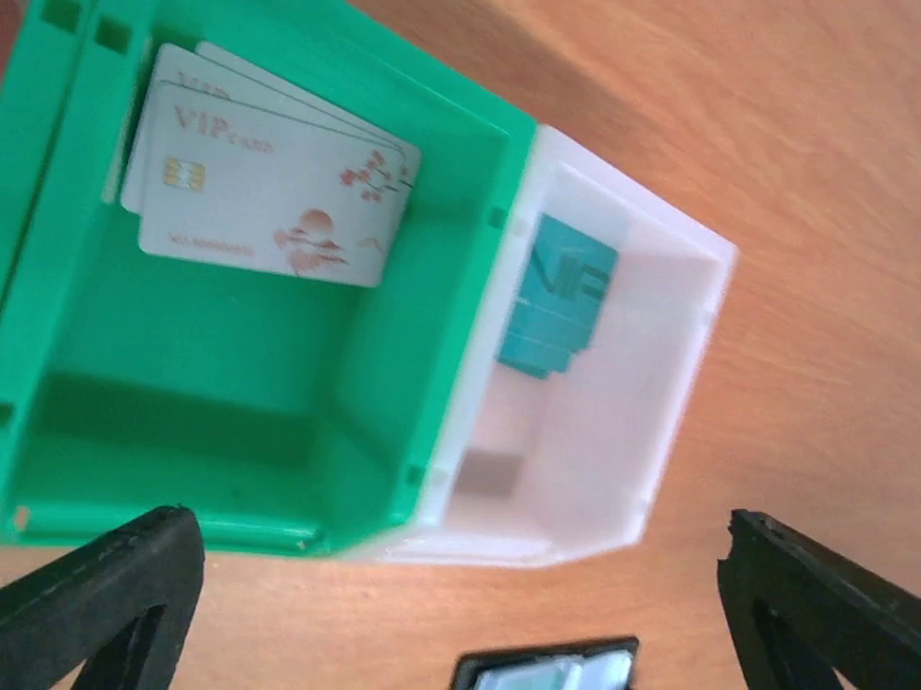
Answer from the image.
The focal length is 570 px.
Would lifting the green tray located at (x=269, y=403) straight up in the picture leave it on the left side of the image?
yes
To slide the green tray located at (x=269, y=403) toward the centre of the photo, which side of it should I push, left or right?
left
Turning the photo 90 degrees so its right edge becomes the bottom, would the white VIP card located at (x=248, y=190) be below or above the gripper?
above
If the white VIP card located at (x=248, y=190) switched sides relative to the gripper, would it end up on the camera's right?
yes
